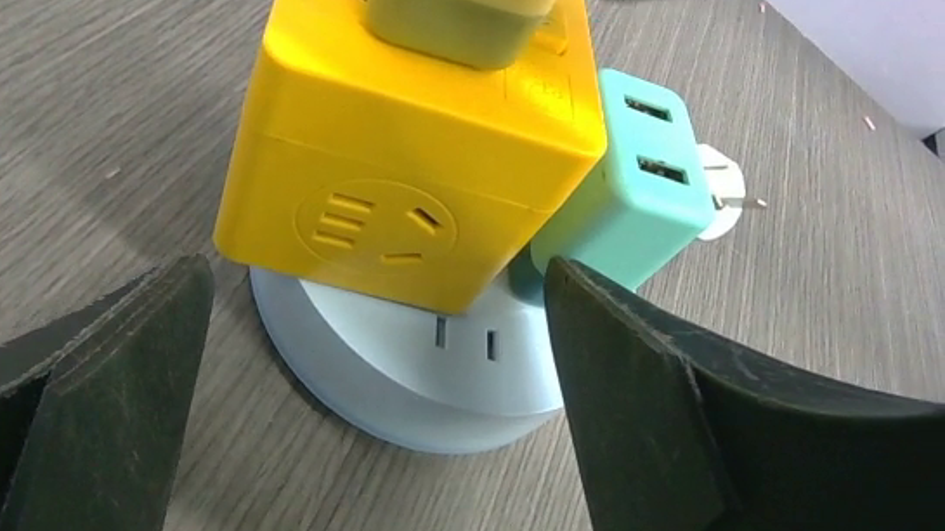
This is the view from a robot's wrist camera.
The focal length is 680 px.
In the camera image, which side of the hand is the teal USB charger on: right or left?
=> Right.
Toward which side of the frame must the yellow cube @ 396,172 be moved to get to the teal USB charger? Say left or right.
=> Right.
